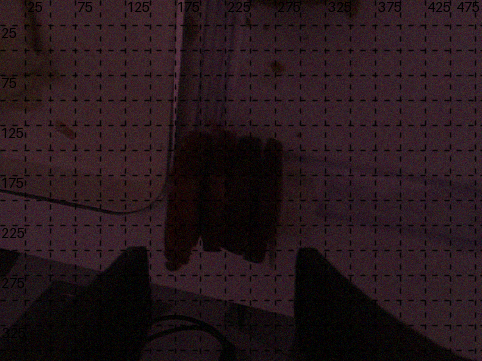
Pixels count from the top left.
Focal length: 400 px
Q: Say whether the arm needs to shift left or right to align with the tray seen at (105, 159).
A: left
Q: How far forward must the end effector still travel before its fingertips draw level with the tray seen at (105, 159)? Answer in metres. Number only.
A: 0.126
